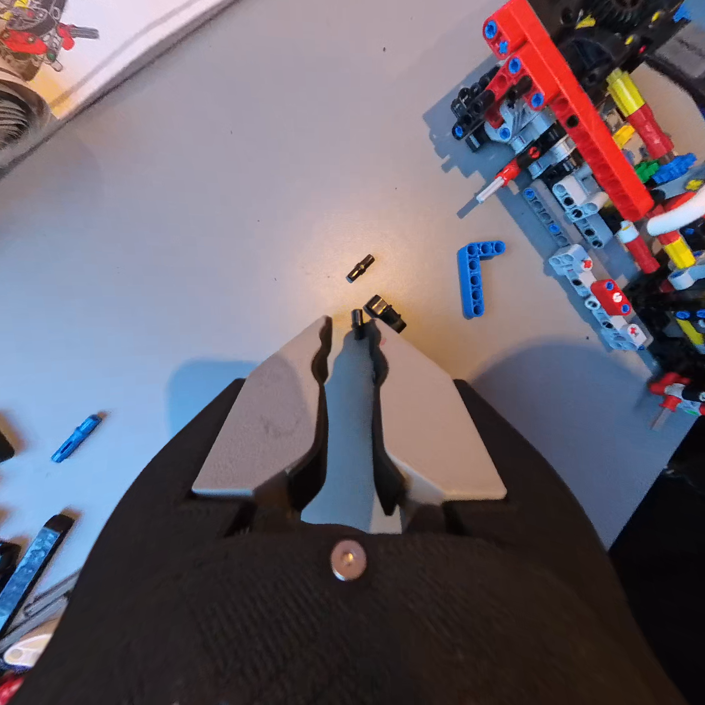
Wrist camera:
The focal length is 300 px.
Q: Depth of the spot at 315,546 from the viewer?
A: roughly 5.2 centimeters
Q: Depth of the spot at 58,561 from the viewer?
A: roughly 14.0 centimeters
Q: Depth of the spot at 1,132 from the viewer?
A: roughly 11.8 centimeters
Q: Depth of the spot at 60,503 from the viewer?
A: roughly 13.9 centimeters
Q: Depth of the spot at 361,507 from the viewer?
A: roughly 16.4 centimeters
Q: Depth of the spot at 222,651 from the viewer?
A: roughly 4.1 centimeters
